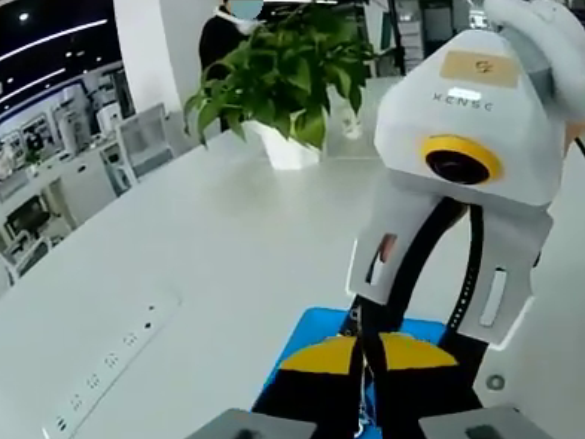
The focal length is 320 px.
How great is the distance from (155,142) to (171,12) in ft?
4.51

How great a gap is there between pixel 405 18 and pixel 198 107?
19.117ft

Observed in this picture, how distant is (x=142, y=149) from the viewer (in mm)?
2285

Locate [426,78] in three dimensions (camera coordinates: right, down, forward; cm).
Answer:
(3.9, -4.3, 8.1)

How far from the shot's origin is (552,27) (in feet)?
0.19

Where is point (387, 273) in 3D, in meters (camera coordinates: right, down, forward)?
(0.044, 0.026, 0.142)

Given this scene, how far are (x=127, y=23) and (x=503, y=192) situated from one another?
3880 millimetres

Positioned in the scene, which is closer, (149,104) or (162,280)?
(162,280)

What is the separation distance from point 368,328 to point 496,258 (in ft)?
0.22

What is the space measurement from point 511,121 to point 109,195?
105.92 inches

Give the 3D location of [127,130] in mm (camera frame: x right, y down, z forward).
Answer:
(-1311, -636, 2125)

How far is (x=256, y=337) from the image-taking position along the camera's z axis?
31.7 cm

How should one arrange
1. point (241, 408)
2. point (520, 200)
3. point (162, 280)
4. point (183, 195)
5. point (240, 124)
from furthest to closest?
point (183, 195) → point (240, 124) → point (162, 280) → point (241, 408) → point (520, 200)

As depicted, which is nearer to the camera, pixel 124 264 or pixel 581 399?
pixel 581 399

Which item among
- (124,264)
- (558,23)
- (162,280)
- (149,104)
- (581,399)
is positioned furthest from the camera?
(149,104)

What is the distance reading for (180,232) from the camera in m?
0.57

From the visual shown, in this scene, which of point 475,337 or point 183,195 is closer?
point 475,337

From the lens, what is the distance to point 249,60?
54.0 centimetres

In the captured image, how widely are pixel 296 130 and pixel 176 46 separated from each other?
282.9 centimetres

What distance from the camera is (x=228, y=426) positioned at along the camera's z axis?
0.06 m

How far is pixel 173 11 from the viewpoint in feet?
8.10

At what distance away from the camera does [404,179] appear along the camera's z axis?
0.462 feet

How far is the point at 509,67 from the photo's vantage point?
0.07 metres
